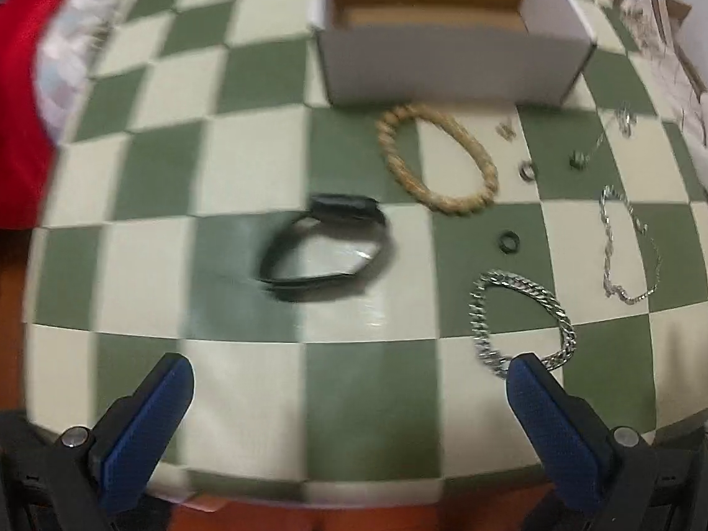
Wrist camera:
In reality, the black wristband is 2.0 in wide.
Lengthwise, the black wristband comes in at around 2.9 in.
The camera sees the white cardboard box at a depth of 7.8 in.
